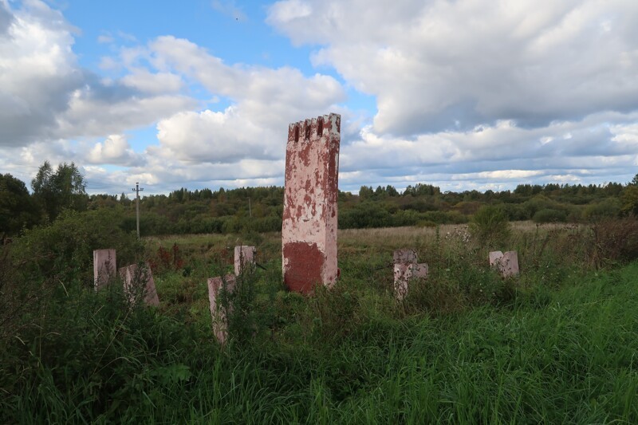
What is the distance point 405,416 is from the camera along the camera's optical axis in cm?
282

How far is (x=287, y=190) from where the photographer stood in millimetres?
7906

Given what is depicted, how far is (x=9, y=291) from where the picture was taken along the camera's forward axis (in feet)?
10.2

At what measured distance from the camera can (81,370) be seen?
9.86 feet

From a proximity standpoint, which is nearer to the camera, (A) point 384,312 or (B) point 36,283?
(B) point 36,283

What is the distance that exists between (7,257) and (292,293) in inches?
179

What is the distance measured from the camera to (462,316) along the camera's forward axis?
4.81 metres

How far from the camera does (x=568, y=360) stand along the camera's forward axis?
3.73 metres

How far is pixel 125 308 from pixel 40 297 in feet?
2.16

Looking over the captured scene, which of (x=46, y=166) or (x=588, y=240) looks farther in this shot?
(x=46, y=166)

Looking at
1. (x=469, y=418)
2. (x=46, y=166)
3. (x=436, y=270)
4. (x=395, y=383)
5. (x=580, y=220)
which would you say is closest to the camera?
(x=469, y=418)

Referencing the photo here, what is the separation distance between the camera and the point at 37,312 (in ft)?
10.4

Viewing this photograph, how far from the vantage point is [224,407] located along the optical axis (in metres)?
3.02

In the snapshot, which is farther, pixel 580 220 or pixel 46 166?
pixel 46 166

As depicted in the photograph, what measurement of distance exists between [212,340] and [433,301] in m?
2.62

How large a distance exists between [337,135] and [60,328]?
535 centimetres

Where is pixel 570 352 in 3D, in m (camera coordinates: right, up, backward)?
(2.26, -1.25, -3.85)

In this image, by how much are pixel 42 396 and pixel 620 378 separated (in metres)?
4.09

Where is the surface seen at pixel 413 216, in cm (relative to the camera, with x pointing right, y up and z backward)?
(1104, -47, -5016)

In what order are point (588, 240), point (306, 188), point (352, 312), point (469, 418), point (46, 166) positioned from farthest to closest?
point (46, 166) → point (588, 240) → point (306, 188) → point (352, 312) → point (469, 418)

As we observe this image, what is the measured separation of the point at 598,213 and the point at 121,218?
1086 inches

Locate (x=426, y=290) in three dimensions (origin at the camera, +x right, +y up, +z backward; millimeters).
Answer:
(1309, -954, -5238)

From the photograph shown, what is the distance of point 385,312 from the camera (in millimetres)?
5094
